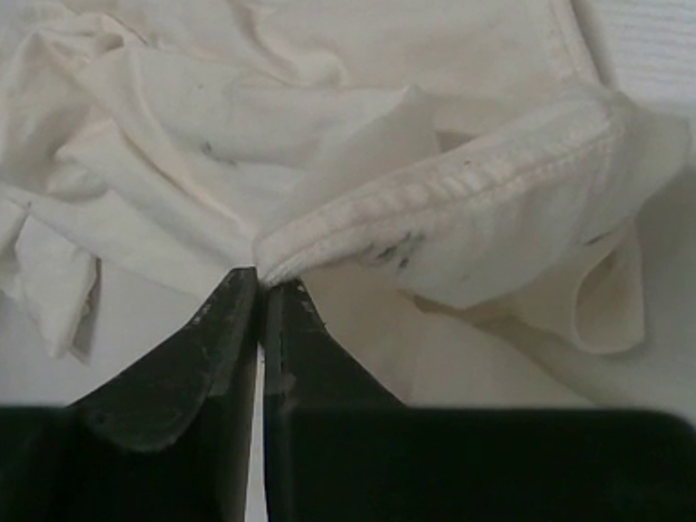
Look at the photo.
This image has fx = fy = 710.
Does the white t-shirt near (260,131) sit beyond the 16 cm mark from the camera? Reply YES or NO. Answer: YES
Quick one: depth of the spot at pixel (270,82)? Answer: 30.1 cm, roughly.
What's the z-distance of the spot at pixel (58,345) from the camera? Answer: 47.2 cm from the camera.
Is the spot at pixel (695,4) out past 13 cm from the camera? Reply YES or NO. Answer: YES
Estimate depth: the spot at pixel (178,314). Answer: Close to 40.5 cm.
